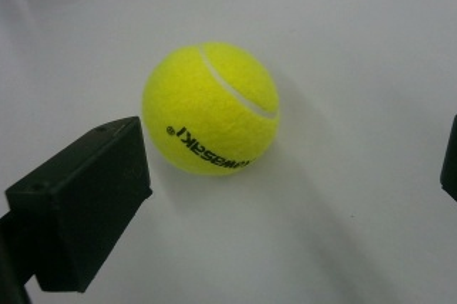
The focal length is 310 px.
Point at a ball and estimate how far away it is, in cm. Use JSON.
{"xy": [211, 108], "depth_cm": 12.6}
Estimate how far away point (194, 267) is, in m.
0.154
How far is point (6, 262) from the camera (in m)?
0.047
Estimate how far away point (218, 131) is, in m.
0.128
